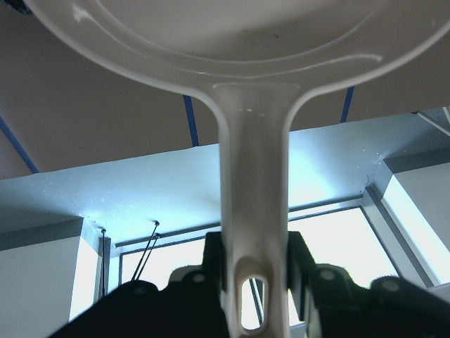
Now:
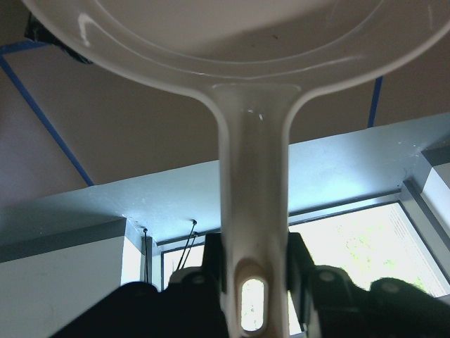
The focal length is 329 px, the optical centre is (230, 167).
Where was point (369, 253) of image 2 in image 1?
[331, 257]
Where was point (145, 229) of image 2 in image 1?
[103, 229]
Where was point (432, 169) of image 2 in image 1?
[393, 176]
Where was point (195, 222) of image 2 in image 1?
[157, 223]
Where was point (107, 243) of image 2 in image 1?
[61, 244]
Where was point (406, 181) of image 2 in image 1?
[368, 187]
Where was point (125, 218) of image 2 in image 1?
[82, 218]
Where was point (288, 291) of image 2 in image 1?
moved
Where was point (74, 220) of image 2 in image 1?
[25, 218]
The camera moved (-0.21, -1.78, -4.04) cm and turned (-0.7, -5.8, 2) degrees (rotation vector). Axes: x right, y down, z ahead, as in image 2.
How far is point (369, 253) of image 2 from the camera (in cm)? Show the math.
Match in image 1: (331, 257)
Lens distortion: small
Without the rotation = (331, 257) rotated by (0.7, 5.8, -2) degrees = (372, 252)
Shift in x = 372 - 369 = 3 px, too small to triangulate
Depth by eye ~ 214.4 cm
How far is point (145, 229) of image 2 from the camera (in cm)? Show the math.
Match in image 1: (103, 229)
Lens distortion: small
Without the rotation = (103, 229) rotated by (0.7, 5.8, -2) degrees = (142, 227)
Shift in x = 142 - 145 = -3 px, too small to triangulate
Depth by eye ~ 197.2 cm
